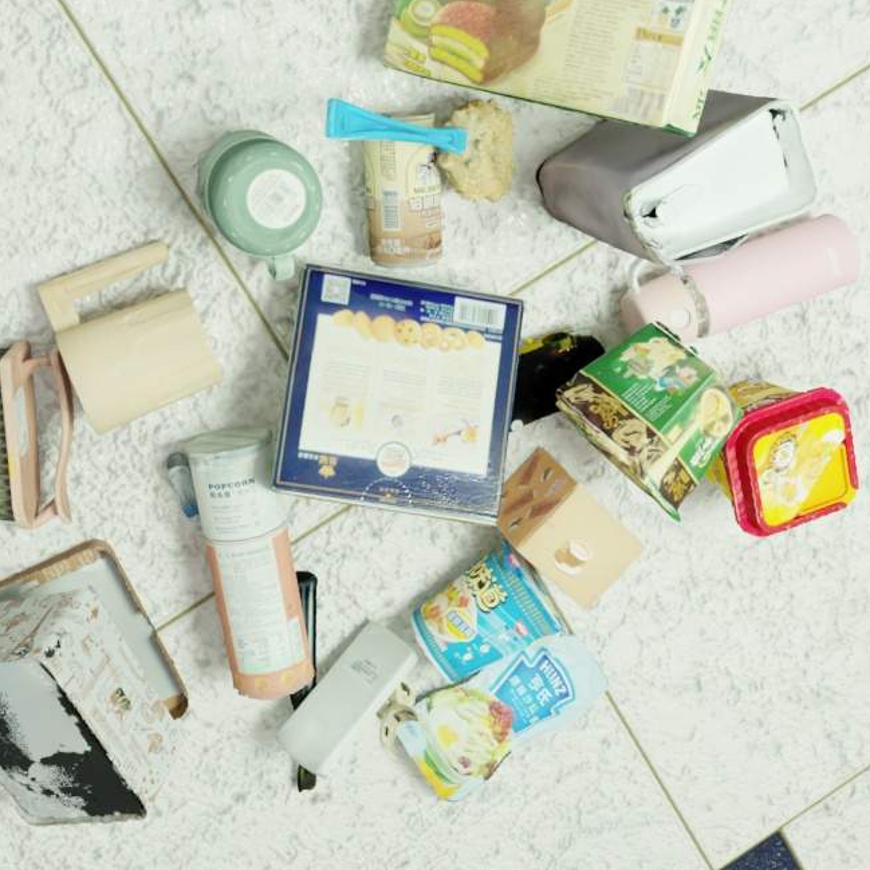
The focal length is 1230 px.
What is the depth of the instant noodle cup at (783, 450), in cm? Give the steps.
Opposite edges: (763, 381), (763, 537)
Physical span across the view ~ 13.5 cm
Apparent span = 537 - 381 = 156 px
Distance = focal length * physical span / apparent span = 1230 * 13.5 / 156 = 106.4 cm
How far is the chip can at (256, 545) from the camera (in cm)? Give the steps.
Opposite edges: (223, 429), (277, 699)
Physical span across the view ~ 22.4 cm
Apparent span = sqrt((277 - 223)**2 + (699 - 429)**2) = 275 px
Distance = focal length * physical span / apparent span = 1230 * 22.4 / 275 = 100.2 cm
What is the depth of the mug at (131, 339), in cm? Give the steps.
Opposite edges: (100, 260), (163, 407)
Physical span across the view ~ 12.1 cm
Apparent span = sqrt((163 - 100)**2 + (407 - 260)**2) = 160 px
Distance = focal length * physical span / apparent span = 1230 * 12.1 / 160 = 93.0 cm
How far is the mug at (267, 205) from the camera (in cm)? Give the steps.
Opposite edges: (206, 150), (312, 234)
Physical span across the view ~ 10.0 cm
Apparent span = sqrt((312 - 206)**2 + (234 - 150)**2) = 135 px
Distance = focal length * physical span / apparent span = 1230 * 10.0 / 135 = 91.1 cm
